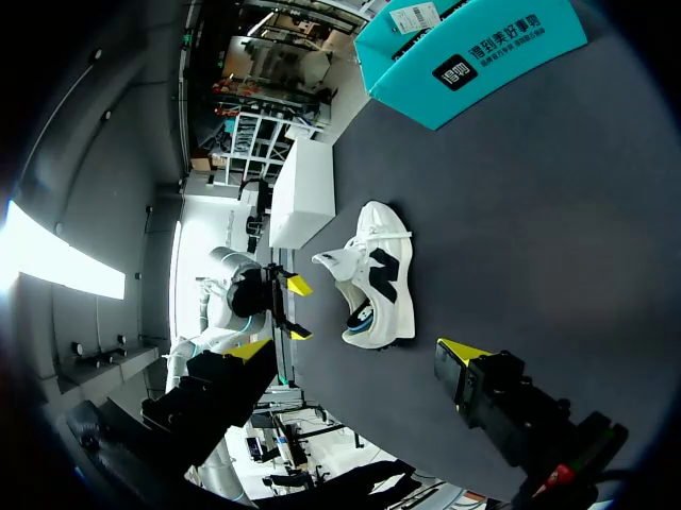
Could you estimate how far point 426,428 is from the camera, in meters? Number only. 0.326
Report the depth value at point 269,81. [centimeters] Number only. 265.1
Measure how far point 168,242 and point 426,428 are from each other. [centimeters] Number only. 535.1
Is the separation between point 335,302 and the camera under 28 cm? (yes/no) no
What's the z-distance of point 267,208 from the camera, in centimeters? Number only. 356.5
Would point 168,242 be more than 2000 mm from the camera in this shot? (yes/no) yes
